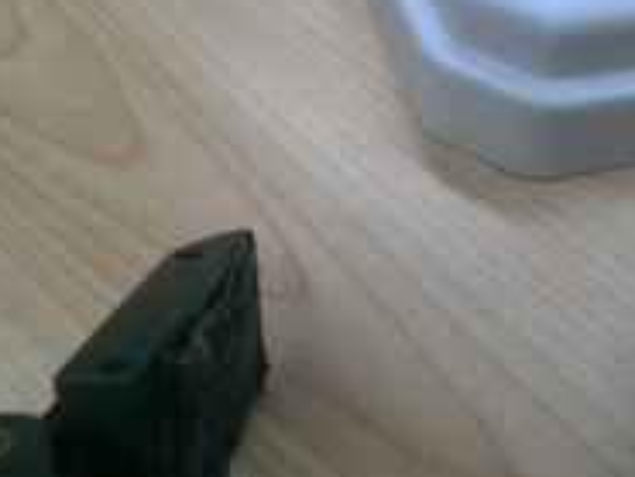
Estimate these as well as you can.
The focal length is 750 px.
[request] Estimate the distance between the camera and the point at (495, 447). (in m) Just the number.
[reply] 0.100
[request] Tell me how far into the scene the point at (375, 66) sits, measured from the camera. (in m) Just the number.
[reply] 0.135
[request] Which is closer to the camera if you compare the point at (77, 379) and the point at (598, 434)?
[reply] point at (77, 379)
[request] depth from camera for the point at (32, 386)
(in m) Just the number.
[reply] 0.114
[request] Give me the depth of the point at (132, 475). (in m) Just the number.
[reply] 0.066
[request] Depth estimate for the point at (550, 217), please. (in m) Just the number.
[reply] 0.116
